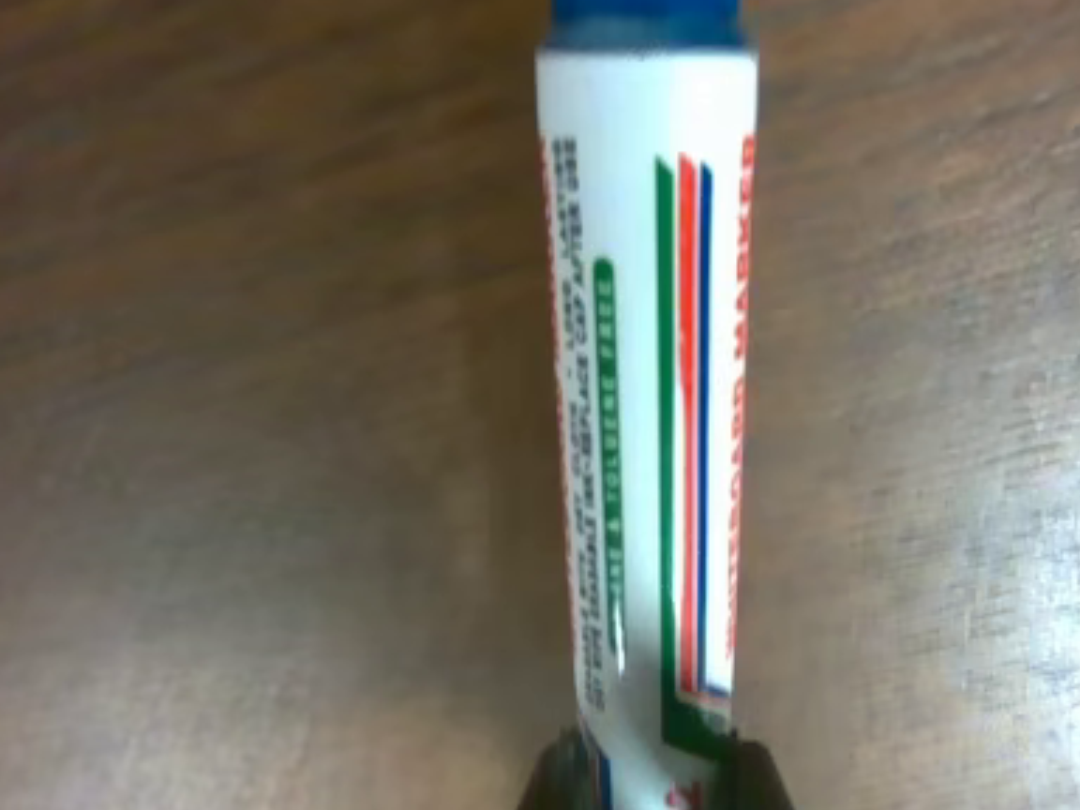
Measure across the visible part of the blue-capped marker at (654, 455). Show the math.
True size ≈ 1.4 cm
Opposite edges: (563, 455), (741, 455)
Size in the image = 741 - 563 = 178 px
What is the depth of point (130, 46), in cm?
7.5
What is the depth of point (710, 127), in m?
0.062
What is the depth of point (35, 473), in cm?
9.2
